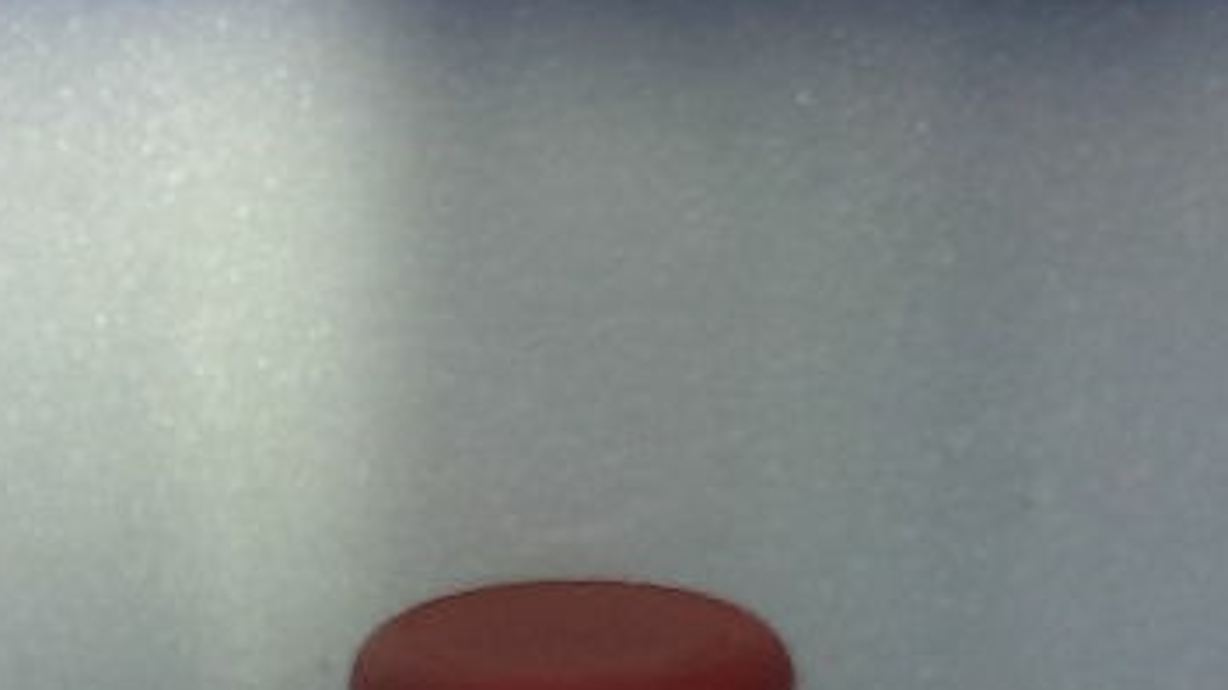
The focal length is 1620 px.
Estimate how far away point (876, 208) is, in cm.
15.8
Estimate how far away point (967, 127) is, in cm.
15.7
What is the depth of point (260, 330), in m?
0.159
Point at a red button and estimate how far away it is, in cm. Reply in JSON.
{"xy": [519, 674], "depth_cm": 13.3}
